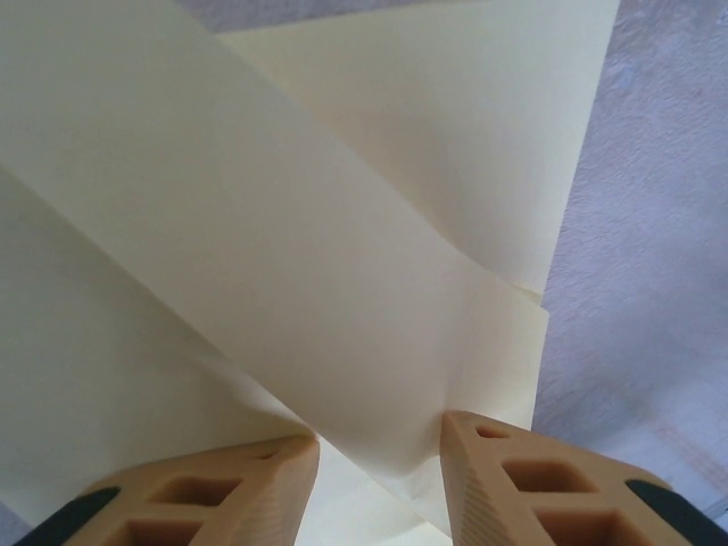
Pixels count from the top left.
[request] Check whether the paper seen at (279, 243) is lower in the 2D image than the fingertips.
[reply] no
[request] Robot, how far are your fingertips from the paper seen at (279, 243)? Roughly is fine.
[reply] 5 cm
